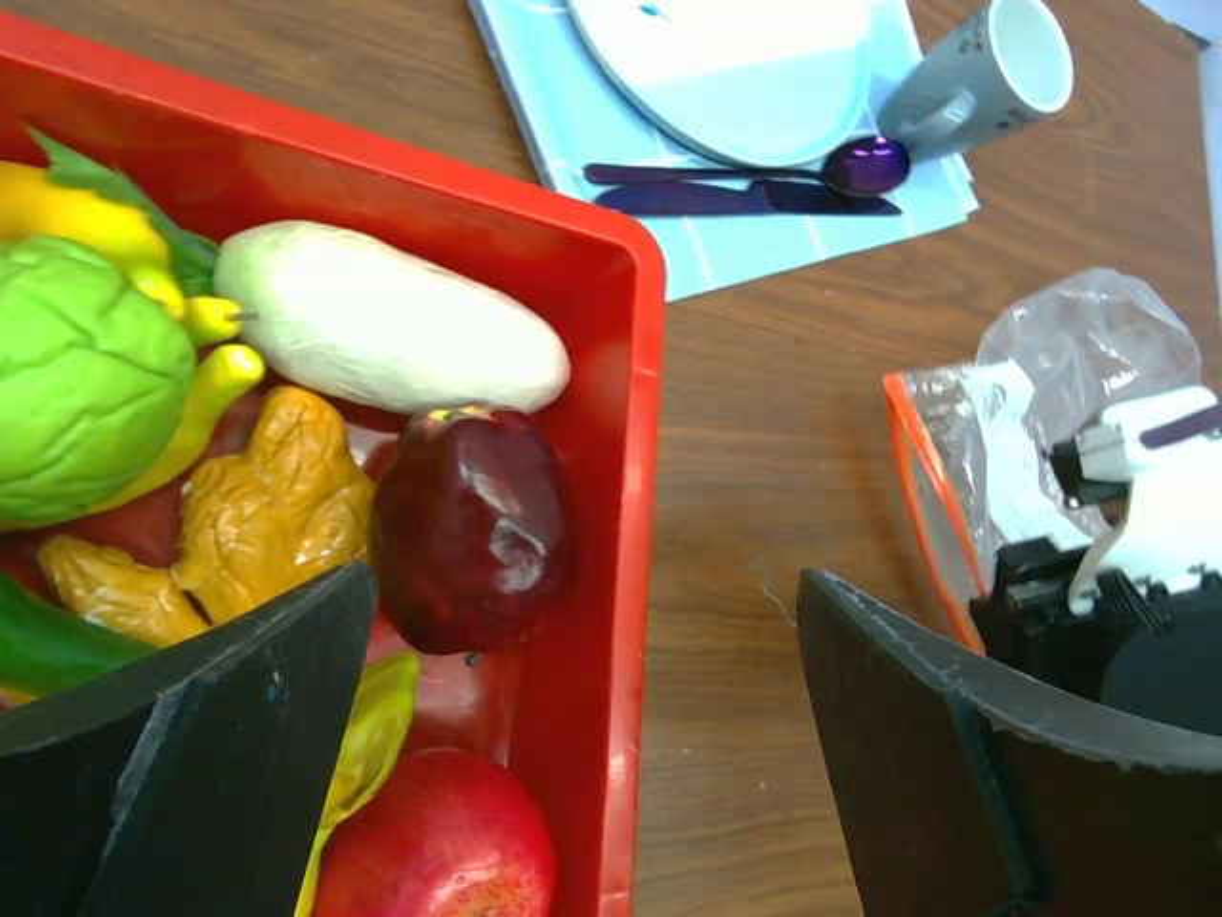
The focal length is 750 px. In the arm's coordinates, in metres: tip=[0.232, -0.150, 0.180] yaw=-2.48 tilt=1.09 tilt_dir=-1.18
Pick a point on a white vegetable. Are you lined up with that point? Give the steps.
White vegetable: at (367, 323)
Going straight down, the gripper lands at: (450, 593)
Gap right in the picture: about -0.029 m
Gap up in the picture: about 0.088 m
Picture right, in the arm's axes = (cos(yaw), sin(yaw)) = (cos(-2.48), sin(-2.48)) = (-0.789, -0.614)
Picture up, in the arm's axes = (-sin(yaw), cos(yaw)) = (0.614, -0.789)
Move = gap right * picture right + gap up * picture up = -0.029 * (-0.789, -0.614) + 0.088 * (0.614, -0.789) = (0.077, -0.052) m
Target = tip + move = (0.232, -0.150) + (0.077, -0.052) = (0.309, -0.202) m
Distance to move = sqrt(0.077^2 + (-0.052)^2) = 0.093 m
Lined up (within 0.02 m)? 0.093 >= 0.02, so no
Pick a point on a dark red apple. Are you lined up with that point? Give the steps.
Dark red apple: at (472, 553)
Going straight down, the gripper lands at: (450, 593)
Gap right in the picture: about 0.005 m
Gap up in the picture: about 0.013 m
Picture right, in the arm's axes = (cos(yaw), sin(yaw)) = (cos(-2.48), sin(-2.48)) = (-0.789, -0.614)
Picture up, in the arm's axes = (-sin(yaw), cos(yaw)) = (0.614, -0.789)
Move = gap right * picture right + gap up * picture up = 0.005 * (-0.789, -0.614) + 0.013 * (0.614, -0.789) = (0.004, -0.013) m
Target = tip + move = (0.232, -0.150) + (0.004, -0.013) = (0.236, -0.163) m
Distance to move = sqrt(0.004^2 + (-0.013)^2) = 0.014 m
Lined up (within 0.02 m)? 0.014 < 0.02, so yes
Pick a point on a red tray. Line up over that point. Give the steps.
Red tray: at (231, 161)
Going straight down, the gripper lands at: (450, 593)
Gap right in the picture: about -0.074 m
Gap up in the picture: about 0.130 m
Picture right, in the arm's axes = (cos(yaw), sin(yaw)) = (cos(-2.48), sin(-2.48)) = (-0.789, -0.614)
Picture up, in the arm's axes = (-sin(yaw), cos(yaw)) = (0.614, -0.789)
Move = gap right * picture right + gap up * picture up = -0.074 * (-0.789, -0.614) + 0.130 * (0.614, -0.789) = (0.138, -0.057) m
Target = tip + move = (0.232, -0.150) + (0.138, -0.057) = (0.370, -0.207) m
Distance to move = sqrt(0.138^2 + (-0.057)^2) = 0.149 m
Already lined up (within 0.02 m)? 0.149 >= 0.02, so no
